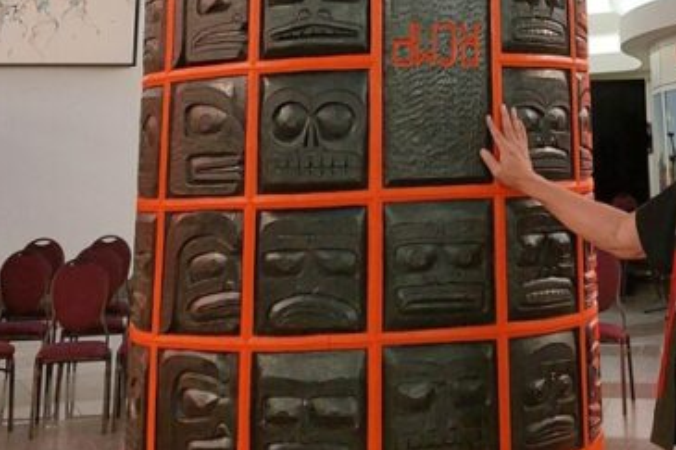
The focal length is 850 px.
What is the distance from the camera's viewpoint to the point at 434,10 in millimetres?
1755

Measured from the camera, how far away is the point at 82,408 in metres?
6.30

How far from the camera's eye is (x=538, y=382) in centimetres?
176

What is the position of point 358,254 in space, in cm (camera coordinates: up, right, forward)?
(-6, 4, 171)

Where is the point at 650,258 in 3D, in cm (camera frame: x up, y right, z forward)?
(-6, 59, 154)

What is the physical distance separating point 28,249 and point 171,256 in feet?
21.1

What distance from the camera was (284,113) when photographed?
5.78ft

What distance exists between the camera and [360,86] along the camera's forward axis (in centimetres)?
174

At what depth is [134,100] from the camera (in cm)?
1097

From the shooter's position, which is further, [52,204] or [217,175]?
[52,204]

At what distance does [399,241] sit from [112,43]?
32.3 feet

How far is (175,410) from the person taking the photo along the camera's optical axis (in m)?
1.83

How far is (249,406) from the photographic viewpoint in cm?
174

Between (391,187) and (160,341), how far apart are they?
0.59 metres

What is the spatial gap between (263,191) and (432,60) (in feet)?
1.42

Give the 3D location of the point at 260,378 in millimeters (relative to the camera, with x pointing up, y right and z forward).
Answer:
(-306, -148, 1735)

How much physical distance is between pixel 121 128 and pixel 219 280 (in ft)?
31.2

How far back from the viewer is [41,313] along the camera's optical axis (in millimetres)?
7183

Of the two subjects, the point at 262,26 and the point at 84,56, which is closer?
the point at 262,26

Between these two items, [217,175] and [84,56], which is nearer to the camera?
[217,175]

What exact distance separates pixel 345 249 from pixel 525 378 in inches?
18.2
